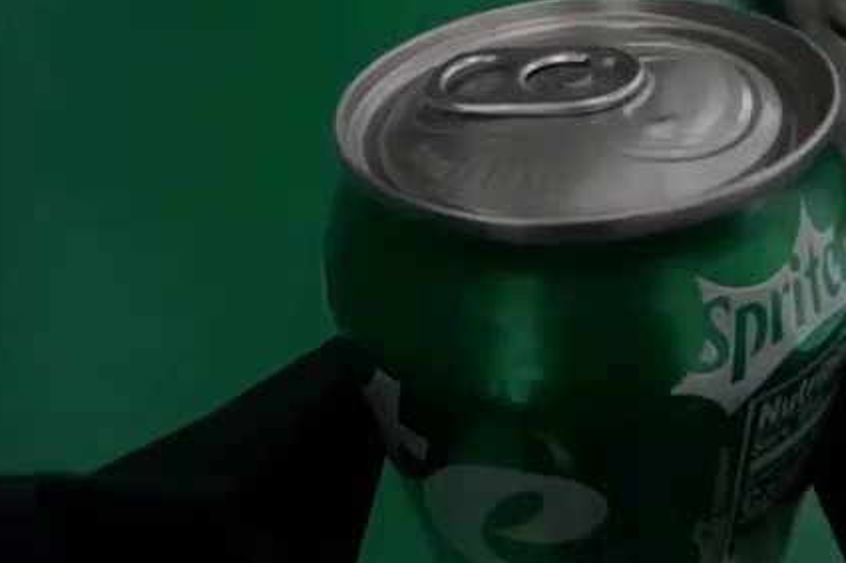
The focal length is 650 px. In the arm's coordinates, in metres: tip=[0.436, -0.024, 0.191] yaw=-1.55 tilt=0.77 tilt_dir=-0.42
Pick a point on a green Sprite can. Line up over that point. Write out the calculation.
Green Sprite can: pixel (592, 299)
Where the gripper would land: (580, 344)
Error right in the picture ≈ -0.019 m
Error up in the picture ≈ -0.002 m
Picture right, in the arm's axes = (cos(yaw), sin(yaw)) = (cos(-1.55), sin(-1.55)) = (0.021, -1.000)
Picture up, in the arm's axes = (-sin(yaw), cos(yaw)) = (1.000, 0.021)
Move = error right × picture right + error up × picture up = -0.019 × (0.021, -1.000) + (-0.002) × (1.000, 0.021) = (-0.002, 0.019) m
New position = tip + move = (0.436, -0.024) + (-0.002, 0.019) = (0.434, -0.005) m
Length of the move = √((-0.002)² + 0.019²) = 0.019 m
Already lined up (within 0.02 m)? 0.019 < 0.02, so yes
